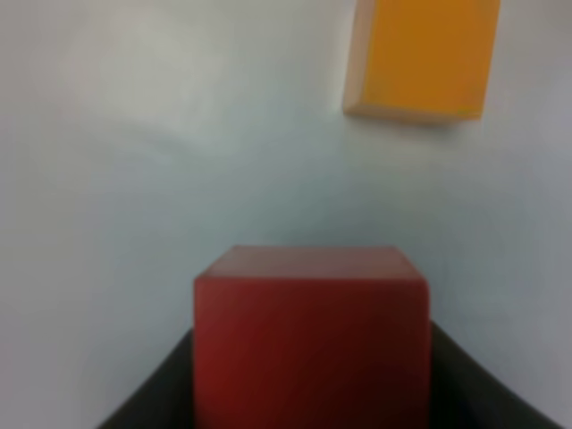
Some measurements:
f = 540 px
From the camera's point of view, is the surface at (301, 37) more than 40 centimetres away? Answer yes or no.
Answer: no
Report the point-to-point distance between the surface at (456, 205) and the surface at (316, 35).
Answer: 8.7 centimetres
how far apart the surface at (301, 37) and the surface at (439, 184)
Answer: 7.9 centimetres
